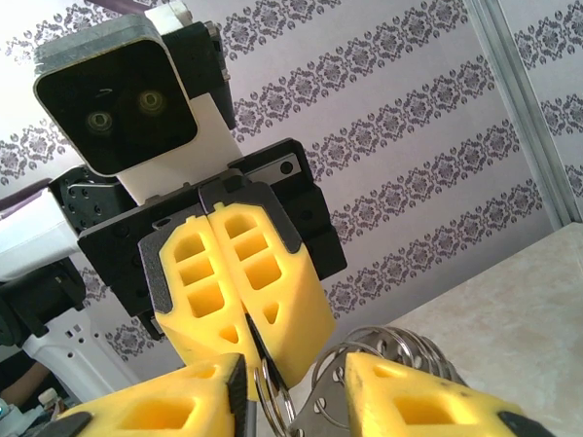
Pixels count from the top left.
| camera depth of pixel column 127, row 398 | 2.7 inches |
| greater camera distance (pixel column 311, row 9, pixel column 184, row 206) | Pixel column 311, row 9 |
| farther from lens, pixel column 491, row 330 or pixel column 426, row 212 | Pixel column 426, row 212 |
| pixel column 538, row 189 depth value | 30.9 inches |
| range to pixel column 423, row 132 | 29.6 inches |
